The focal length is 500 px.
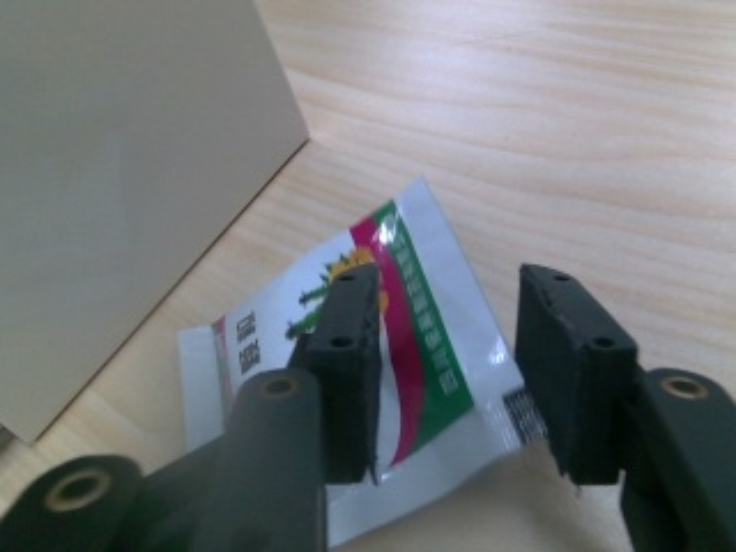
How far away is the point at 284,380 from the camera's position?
0.072m

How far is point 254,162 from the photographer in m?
0.164

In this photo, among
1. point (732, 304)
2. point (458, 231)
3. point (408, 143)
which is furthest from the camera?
point (408, 143)

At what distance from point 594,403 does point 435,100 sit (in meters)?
0.136

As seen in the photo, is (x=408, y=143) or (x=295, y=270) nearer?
(x=295, y=270)

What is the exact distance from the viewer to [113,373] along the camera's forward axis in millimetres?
146

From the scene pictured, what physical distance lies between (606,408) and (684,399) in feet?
0.035

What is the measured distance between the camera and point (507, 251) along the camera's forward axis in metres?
0.137

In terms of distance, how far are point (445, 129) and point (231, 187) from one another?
0.073 metres

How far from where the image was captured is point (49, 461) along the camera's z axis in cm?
13.6

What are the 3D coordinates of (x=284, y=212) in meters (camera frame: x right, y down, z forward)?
(-0.027, -0.021, 0.165)

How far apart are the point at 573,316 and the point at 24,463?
14.3cm

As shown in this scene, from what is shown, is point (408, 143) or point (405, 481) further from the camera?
point (408, 143)

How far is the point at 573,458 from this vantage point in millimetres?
73

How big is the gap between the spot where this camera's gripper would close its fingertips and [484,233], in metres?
0.041

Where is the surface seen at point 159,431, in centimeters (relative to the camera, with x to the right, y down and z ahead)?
(-5.4, 4.0, 13.3)

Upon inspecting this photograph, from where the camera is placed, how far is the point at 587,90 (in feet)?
0.536

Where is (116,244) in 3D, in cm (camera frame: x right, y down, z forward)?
(-6.6, -0.8, 13.6)

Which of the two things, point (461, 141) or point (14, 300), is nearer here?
point (14, 300)

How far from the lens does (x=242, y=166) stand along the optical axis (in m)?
0.161

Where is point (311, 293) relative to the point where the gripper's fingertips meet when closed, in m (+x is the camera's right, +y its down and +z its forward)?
(-0.031, -0.004, 0.013)

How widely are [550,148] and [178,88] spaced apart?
0.109 metres

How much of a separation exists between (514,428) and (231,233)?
11.2cm

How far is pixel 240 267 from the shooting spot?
0.514ft

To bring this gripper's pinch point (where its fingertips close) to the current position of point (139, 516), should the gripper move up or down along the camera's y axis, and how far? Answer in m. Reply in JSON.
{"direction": "down", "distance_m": 0.019}

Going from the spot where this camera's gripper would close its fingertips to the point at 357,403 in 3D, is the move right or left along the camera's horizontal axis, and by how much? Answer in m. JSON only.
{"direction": "left", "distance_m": 0.019}

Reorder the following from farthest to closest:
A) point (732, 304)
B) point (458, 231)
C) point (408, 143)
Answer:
point (408, 143) → point (458, 231) → point (732, 304)
